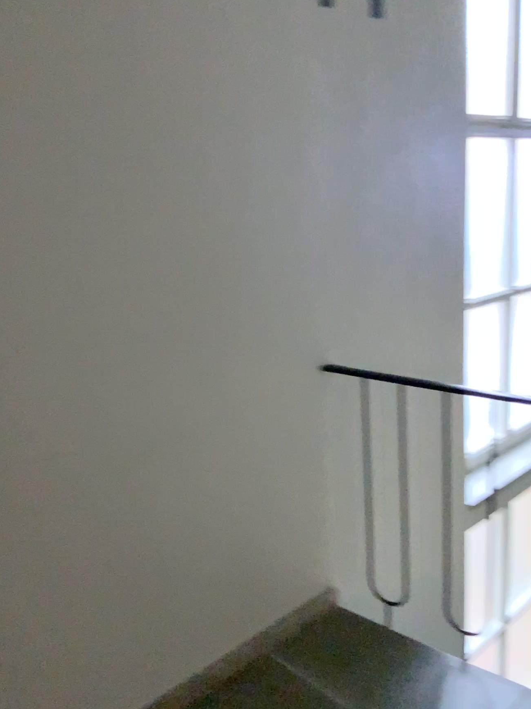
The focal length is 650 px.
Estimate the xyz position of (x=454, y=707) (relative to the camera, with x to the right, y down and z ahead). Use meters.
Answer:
(0.55, 1.03, 1.91)

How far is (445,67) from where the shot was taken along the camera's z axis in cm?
254

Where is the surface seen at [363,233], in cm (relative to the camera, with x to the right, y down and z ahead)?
(35, -43, 234)

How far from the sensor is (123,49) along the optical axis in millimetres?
1602

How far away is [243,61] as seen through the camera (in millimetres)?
1868

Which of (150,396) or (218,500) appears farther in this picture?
(218,500)

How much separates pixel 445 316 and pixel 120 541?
5.55 feet

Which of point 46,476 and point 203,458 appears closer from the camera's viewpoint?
point 46,476

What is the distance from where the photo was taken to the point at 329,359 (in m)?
2.30

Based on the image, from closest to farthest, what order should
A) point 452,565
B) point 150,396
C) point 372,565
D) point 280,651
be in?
point 150,396 → point 280,651 → point 372,565 → point 452,565

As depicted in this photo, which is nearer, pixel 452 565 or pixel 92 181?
pixel 92 181

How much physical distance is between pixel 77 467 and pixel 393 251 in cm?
144

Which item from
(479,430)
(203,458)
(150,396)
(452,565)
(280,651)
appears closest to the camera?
(150,396)

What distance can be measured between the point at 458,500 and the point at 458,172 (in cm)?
148

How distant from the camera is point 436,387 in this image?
9.17 ft

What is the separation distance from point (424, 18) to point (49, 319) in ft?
5.96

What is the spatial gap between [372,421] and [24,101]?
1.66m

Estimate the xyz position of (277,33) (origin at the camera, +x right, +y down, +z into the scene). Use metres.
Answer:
(0.03, -0.96, 1.94)

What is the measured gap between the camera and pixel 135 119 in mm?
1651

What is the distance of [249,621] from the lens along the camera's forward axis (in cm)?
219

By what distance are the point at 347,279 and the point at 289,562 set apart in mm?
1019

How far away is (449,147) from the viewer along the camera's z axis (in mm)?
2643

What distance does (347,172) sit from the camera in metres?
2.24
